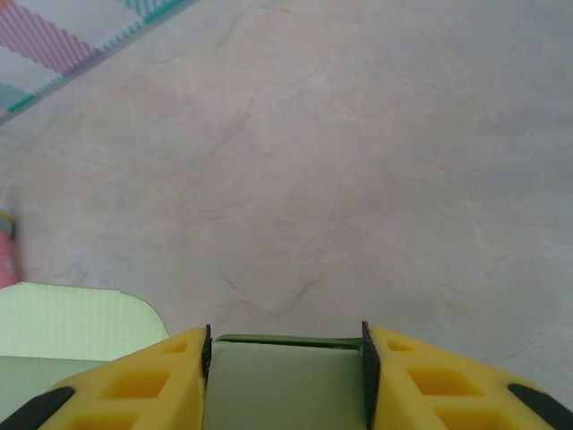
Input: distance from camera to point (340, 347)? Give it in meters.
Output: 0.082 metres
Input: At what distance from the camera does the card near (285, 385) appear? Give it in meters.
Output: 0.077 metres
Input: Which of these two is further from the camera: point (343, 344), point (15, 340)?
Output: point (15, 340)
Input: Give the 3D distance separating point (236, 391) and the card near (285, 385). Give it in meters.
Output: 0.011 metres
Input: 0.1 metres: is point (443, 138) farther than that from the camera?
Output: yes
Input: how far between point (343, 344) and point (120, 131)
Give it in meters.
Output: 0.345 metres
Input: Point (120, 131) is how far from the camera? Give it in meters.
Output: 0.354 metres
